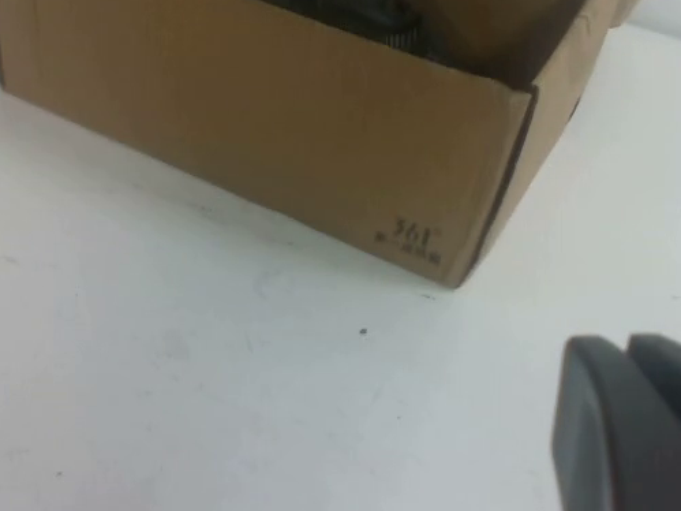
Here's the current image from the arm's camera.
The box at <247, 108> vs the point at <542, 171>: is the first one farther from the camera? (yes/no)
No
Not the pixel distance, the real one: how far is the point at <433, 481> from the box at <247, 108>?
213 millimetres
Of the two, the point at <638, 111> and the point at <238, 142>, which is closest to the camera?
The point at <238, 142>
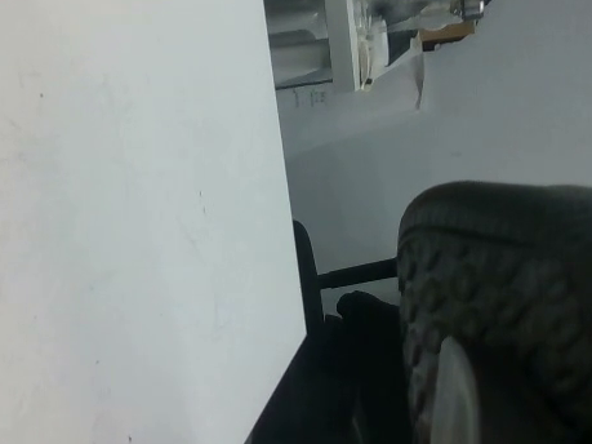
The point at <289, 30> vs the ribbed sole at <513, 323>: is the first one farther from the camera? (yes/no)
Yes
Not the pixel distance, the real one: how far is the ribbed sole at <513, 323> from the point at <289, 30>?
2509 millimetres
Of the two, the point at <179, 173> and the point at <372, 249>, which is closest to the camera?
The point at <179, 173>
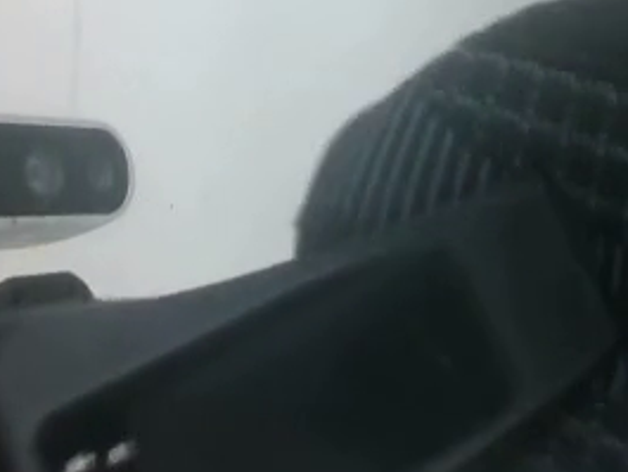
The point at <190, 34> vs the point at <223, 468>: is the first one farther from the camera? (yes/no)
Yes
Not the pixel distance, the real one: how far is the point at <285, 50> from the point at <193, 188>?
81 millimetres
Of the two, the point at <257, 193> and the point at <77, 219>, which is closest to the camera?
The point at <77, 219>
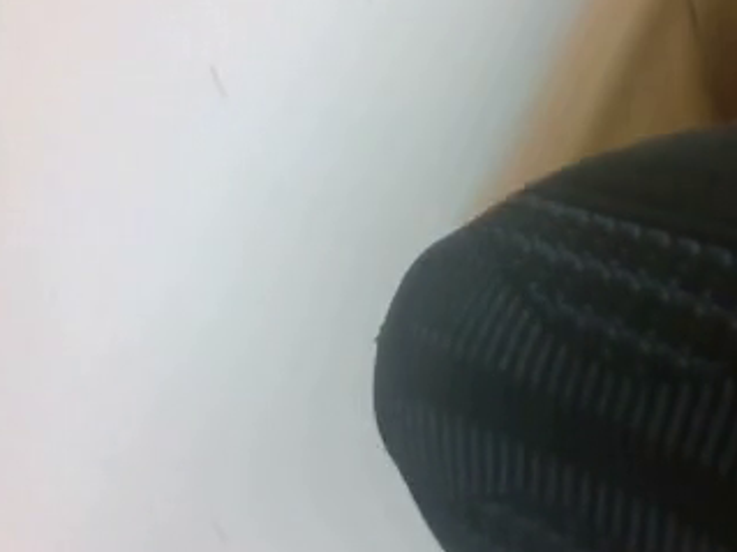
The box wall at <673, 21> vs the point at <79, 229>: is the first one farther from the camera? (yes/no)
No
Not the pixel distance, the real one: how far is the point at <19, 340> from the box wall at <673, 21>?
303 millimetres
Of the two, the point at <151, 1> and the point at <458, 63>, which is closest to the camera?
The point at <458, 63>
